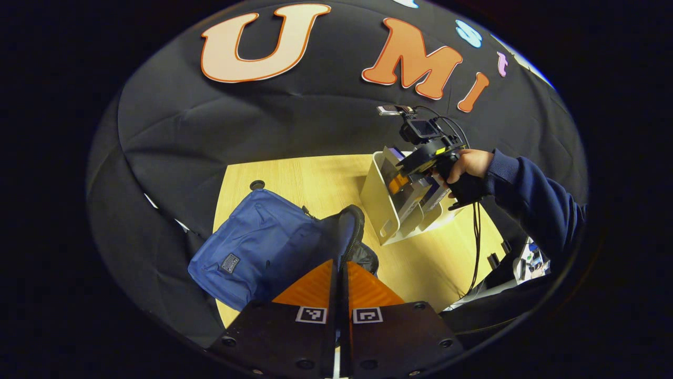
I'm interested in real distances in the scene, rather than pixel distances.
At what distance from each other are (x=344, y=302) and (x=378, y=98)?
0.595m

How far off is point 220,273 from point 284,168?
0.501 meters

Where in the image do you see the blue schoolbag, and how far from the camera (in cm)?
(252, 247), 31.3 cm

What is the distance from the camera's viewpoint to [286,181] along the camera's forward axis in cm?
60.3

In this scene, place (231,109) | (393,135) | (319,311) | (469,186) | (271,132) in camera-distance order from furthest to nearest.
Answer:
1. (393,135)
2. (271,132)
3. (231,109)
4. (469,186)
5. (319,311)

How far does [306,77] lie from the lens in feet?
1.128

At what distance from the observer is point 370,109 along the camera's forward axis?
19.95 inches

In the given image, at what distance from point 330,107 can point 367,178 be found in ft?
0.948

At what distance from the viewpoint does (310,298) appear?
80mm

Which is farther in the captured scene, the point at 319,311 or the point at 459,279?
the point at 459,279

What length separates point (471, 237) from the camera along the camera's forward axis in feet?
1.694

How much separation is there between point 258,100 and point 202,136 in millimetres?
242

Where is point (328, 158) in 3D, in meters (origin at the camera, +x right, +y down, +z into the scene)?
(-0.024, -0.177, 0.719)

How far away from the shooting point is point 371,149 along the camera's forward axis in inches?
29.02

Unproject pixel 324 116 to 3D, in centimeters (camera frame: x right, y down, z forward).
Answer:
(-3.2, -29.4, 50.5)

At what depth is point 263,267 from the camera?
295 millimetres

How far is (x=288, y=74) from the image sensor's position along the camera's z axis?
32.1 cm

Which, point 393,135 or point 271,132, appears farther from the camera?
point 393,135
